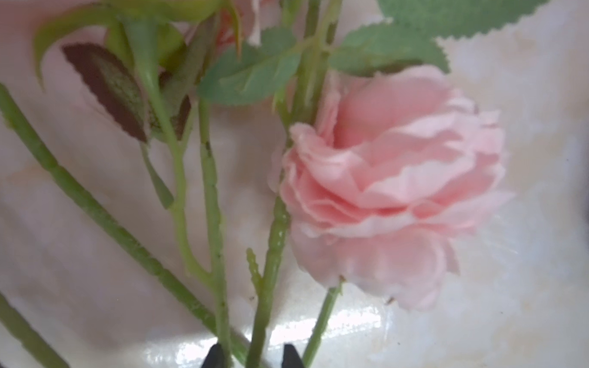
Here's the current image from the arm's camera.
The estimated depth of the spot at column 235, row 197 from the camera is 0.114m.
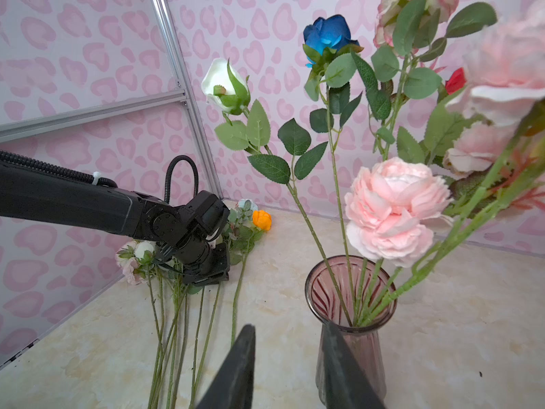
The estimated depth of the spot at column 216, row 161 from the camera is 0.946m.
